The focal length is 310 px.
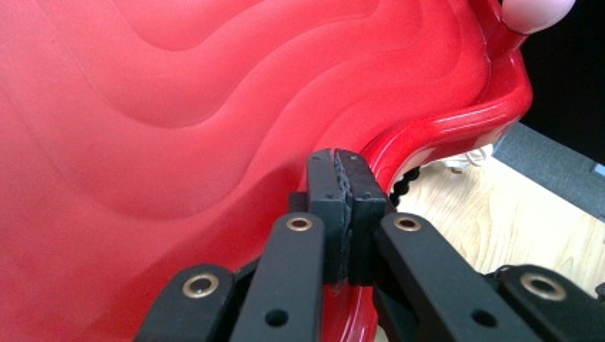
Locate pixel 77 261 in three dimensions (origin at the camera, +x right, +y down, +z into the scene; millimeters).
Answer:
(-64, 26, 87)

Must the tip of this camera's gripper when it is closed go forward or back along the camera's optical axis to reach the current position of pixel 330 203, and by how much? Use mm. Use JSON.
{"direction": "back", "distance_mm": 32}

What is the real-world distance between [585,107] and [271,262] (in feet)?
5.049

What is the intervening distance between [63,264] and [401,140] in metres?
0.122

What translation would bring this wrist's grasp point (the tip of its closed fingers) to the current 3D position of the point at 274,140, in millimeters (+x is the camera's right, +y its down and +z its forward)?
(-21, -14, 10)

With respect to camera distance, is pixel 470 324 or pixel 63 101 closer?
pixel 470 324

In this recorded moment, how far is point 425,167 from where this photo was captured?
1.744 ft

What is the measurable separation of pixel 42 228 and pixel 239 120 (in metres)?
0.066

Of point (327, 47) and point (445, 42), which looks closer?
point (327, 47)

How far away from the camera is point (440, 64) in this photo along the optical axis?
0.167 meters

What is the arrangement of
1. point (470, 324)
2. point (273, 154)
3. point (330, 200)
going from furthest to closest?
point (273, 154), point (330, 200), point (470, 324)

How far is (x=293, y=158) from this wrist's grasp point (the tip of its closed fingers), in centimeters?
1.7

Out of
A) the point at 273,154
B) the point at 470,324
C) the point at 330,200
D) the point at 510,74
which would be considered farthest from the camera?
the point at 510,74

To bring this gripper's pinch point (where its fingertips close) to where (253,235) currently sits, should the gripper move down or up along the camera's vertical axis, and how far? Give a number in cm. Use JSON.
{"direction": "down", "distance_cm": 2.1}

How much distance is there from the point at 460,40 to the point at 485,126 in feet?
0.208

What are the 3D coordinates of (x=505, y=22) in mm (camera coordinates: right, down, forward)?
(112, -83, 170)

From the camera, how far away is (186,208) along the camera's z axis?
10.4cm

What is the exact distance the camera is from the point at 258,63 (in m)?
0.120

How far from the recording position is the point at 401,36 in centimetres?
15.8

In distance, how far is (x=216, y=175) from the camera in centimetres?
10.9

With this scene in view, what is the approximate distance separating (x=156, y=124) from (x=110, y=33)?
0.030 m

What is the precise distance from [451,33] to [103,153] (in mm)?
182

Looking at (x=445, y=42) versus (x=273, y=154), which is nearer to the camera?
(x=273, y=154)

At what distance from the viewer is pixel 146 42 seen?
98 mm

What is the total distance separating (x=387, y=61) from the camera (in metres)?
0.153

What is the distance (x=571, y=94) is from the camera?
114.3cm

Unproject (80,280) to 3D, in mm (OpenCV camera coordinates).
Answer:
(-63, 31, 88)
